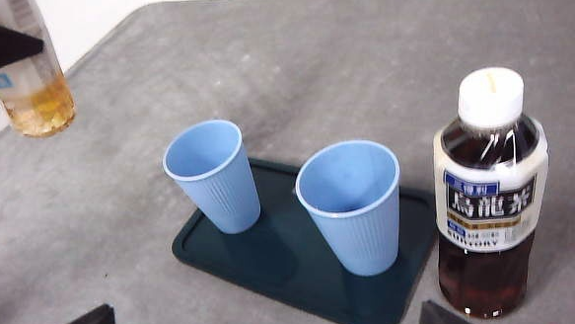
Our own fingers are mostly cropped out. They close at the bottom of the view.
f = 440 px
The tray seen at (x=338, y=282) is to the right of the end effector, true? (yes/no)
Yes
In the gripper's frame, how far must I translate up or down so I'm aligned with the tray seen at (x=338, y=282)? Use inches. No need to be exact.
Down by 6 inches.
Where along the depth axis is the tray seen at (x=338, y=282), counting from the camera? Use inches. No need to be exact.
Around 16 inches.
